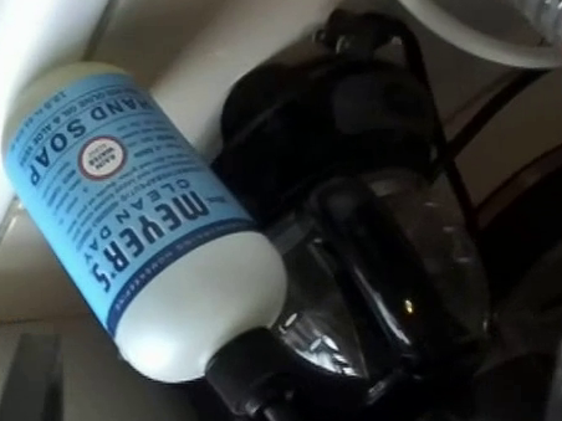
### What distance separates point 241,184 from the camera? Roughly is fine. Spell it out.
four hundred twenty-nine millimetres

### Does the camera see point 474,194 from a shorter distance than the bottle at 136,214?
no

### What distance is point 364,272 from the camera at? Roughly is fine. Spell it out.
three hundred fifty-nine millimetres

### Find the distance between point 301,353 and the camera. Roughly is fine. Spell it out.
four hundred twenty-seven millimetres

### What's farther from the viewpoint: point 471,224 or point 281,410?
point 471,224

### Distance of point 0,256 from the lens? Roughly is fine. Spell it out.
four hundred nineteen millimetres

